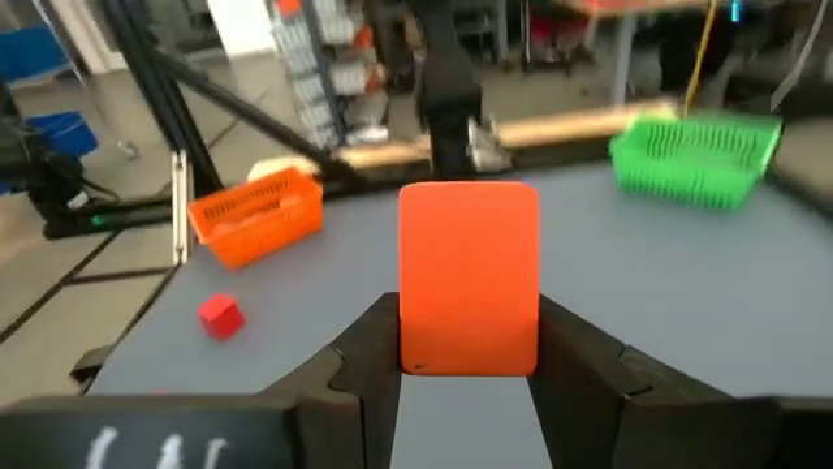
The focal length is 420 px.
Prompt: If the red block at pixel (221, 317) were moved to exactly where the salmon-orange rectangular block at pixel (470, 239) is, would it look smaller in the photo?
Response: no

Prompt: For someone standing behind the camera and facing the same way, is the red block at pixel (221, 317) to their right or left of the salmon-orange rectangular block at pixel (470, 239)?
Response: left

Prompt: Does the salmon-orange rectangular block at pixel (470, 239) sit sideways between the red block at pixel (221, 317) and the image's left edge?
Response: no

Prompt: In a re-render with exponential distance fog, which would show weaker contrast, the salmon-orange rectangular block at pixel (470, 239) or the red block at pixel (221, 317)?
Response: the red block

